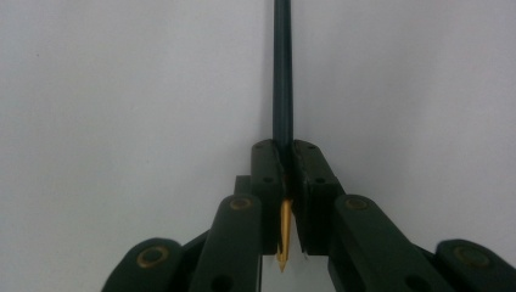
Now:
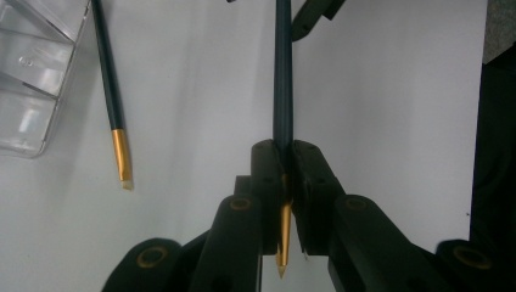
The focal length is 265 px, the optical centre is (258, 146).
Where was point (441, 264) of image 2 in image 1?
on the gripper
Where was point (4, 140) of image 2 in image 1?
out of view
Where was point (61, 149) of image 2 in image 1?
out of view
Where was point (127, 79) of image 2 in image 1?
out of view
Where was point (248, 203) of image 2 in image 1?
on the gripper
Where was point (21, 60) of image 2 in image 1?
out of view
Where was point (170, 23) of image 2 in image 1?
out of view
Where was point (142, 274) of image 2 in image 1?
on the gripper
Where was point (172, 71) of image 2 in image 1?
out of view
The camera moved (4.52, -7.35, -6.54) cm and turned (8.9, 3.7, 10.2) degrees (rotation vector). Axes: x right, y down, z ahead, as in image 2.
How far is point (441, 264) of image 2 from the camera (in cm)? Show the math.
Match in image 1: it moves with the camera, so can't triangulate
Estimated depth ≈ 5.7 cm
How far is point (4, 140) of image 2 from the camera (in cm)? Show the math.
Match in image 1: out of view, so can't triangulate
Estimated depth ≈ 17.6 cm
